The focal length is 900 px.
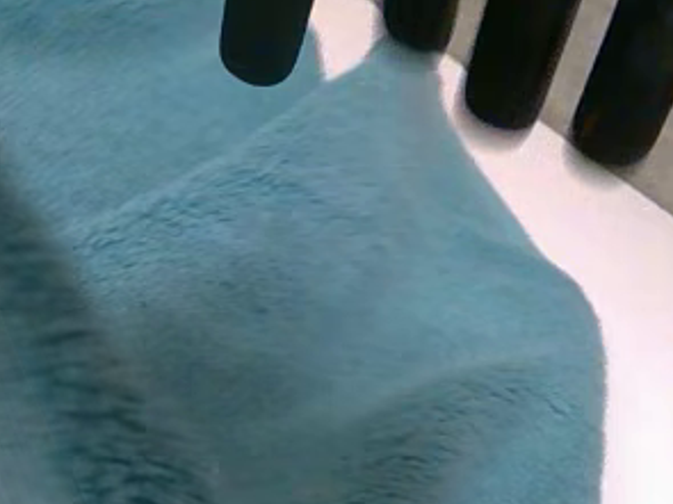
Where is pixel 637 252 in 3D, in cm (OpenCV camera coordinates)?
(16.7, 0.0, 50.9)

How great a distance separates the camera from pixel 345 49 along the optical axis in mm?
553

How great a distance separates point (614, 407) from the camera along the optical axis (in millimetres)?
355

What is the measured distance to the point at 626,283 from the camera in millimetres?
462

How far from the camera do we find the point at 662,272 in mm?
500

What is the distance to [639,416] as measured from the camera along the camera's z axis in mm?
360

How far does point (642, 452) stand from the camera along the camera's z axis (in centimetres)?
33.9

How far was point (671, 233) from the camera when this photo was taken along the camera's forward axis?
1.853 ft

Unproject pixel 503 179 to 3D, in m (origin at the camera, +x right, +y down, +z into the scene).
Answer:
(0.090, -0.039, 0.494)

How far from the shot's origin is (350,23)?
0.597m

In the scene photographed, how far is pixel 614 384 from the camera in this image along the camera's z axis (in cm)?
37.0
